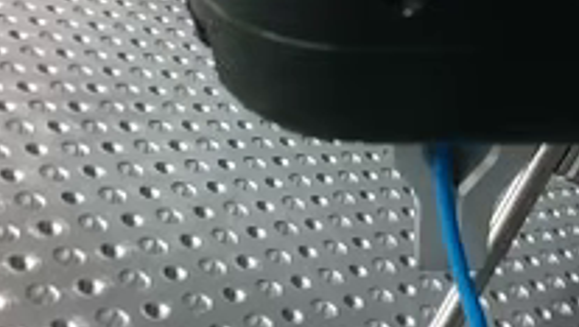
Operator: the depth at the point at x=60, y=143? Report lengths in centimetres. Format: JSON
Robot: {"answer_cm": 31.8}
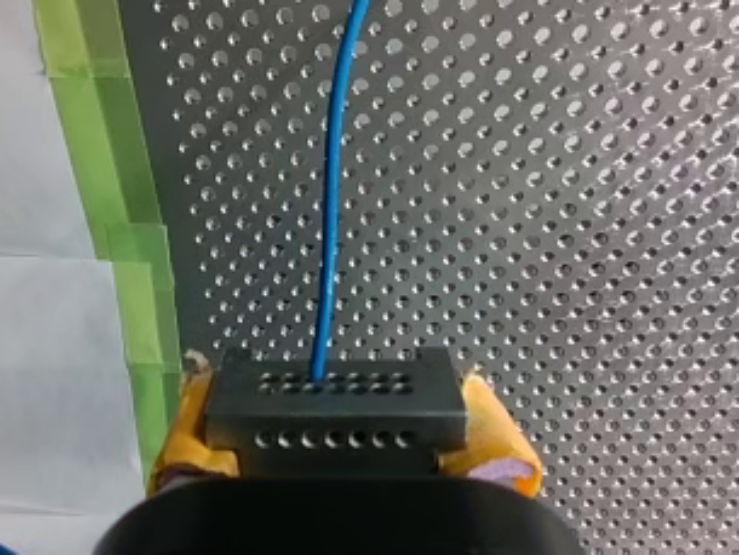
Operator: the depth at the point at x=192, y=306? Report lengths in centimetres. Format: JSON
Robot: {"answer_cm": 49.3}
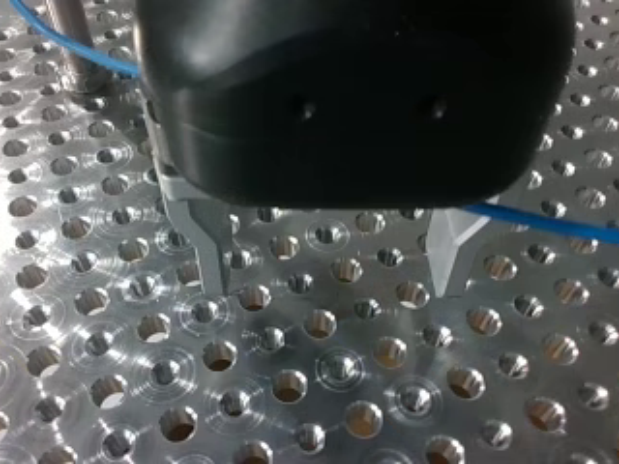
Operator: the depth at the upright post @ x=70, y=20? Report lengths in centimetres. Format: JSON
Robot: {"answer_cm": 19.8}
